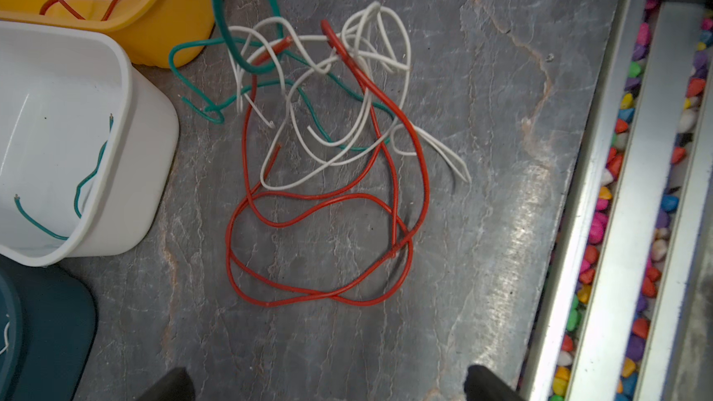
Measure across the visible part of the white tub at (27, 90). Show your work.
Real size ≈ 16.9 cm
Edges: (34, 266), (60, 27)
Size in pixels = √((60 − 34)² + (266 − 27)²) = 240 px
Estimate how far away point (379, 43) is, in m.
0.216
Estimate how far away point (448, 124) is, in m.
0.195
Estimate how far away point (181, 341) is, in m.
0.229
